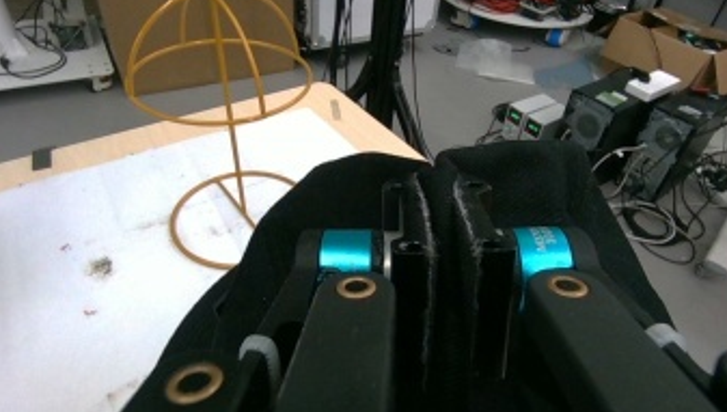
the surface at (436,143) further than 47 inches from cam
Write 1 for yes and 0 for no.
1
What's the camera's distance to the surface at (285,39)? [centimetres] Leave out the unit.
213.5
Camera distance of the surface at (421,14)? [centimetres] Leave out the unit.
240.9
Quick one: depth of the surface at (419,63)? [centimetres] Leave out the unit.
245.1
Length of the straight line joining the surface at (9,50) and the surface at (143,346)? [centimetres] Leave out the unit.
210.5
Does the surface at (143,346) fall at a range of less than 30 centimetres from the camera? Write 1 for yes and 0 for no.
0
